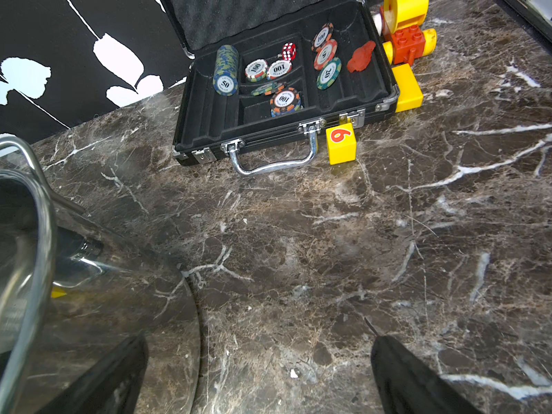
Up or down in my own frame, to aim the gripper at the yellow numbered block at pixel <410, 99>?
Up

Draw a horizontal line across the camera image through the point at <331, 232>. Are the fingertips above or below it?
Below

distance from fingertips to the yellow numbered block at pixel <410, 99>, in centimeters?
28.2 cm

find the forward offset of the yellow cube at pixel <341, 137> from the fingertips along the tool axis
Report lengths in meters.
0.191 m

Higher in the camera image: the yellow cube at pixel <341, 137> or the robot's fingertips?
The yellow cube at pixel <341, 137>

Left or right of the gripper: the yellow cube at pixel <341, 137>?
Right

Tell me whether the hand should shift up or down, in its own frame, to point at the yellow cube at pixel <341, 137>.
Up

